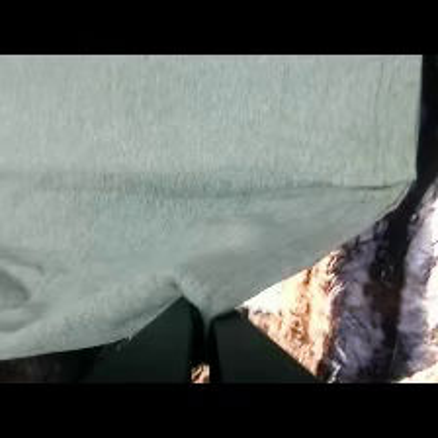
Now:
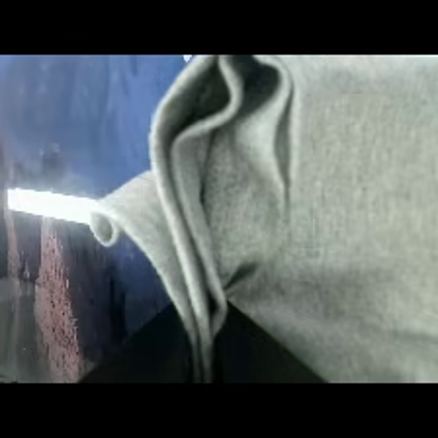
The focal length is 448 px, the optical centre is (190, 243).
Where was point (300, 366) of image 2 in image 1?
on the gripper
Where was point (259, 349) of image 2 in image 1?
on the gripper
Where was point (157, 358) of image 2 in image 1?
on the gripper
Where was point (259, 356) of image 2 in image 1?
on the gripper
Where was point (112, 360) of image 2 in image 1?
on the gripper
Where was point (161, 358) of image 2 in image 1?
on the gripper
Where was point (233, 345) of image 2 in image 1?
on the gripper
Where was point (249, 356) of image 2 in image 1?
on the gripper
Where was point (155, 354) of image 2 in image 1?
on the gripper
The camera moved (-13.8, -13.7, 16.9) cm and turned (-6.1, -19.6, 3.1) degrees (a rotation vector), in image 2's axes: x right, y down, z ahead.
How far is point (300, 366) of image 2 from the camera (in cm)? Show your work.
Same point in image 1: it moves with the camera, so can't triangulate
Estimated depth ≈ 12.9 cm
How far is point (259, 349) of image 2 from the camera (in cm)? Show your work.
Same point in image 1: it moves with the camera, so can't triangulate
Estimated depth ≈ 13.9 cm
